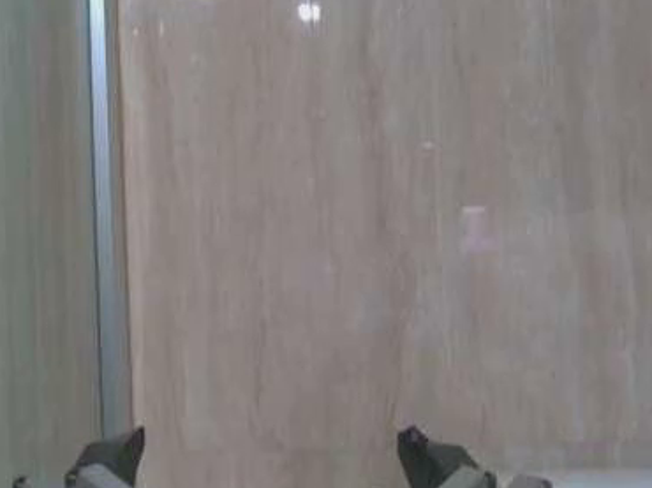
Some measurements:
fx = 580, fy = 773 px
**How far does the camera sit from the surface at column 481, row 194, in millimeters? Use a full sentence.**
The surface at column 481, row 194 lies at roughly 779 mm from the camera.

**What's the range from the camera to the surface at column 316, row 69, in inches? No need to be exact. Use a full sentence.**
Relative to the camera, the surface at column 316, row 69 sits at a depth of 32 in.

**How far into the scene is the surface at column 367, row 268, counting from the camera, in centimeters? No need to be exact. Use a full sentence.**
The range from the camera to the surface at column 367, row 268 is 78 cm.

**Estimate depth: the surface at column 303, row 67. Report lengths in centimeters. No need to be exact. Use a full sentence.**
The surface at column 303, row 67 appears at a camera distance of 81 cm.

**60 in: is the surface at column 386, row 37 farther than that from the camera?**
no

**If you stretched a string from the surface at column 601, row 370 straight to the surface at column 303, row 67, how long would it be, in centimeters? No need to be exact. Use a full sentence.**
The distance of the surface at column 601, row 370 from the surface at column 303, row 67 is about 48 cm.

